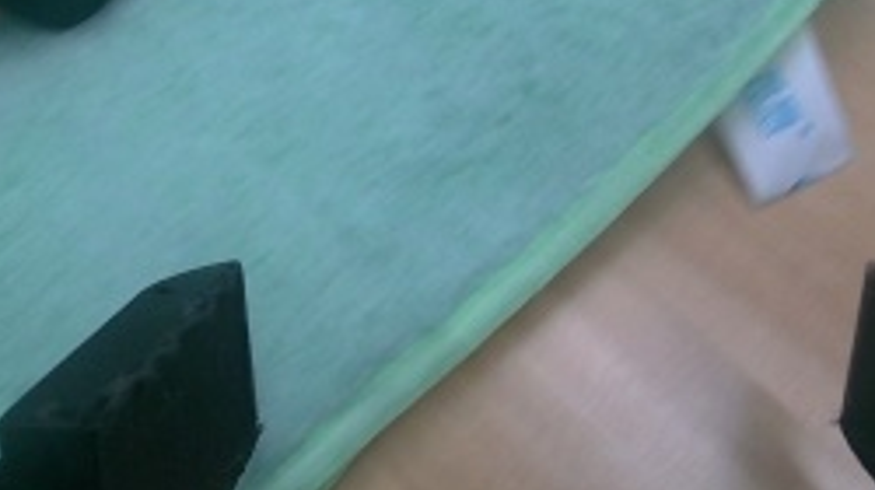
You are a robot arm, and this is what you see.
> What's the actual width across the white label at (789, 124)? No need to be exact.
about 24 mm
